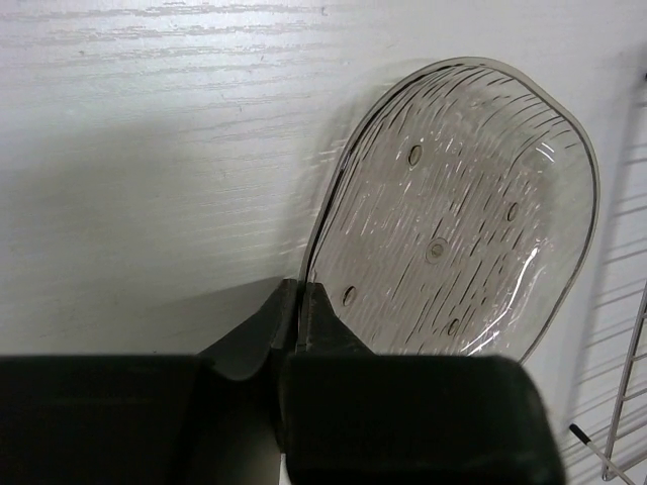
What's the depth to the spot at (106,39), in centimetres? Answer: It's 10.9 centimetres away.
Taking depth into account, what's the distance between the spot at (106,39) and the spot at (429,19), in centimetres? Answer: Around 10.9 centimetres.
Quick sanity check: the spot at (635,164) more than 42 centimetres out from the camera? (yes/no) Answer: no
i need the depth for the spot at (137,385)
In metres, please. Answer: 0.033 metres or so.
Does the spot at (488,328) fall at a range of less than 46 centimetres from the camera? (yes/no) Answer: yes
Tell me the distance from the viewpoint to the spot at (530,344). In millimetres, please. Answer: 228 millimetres or so.
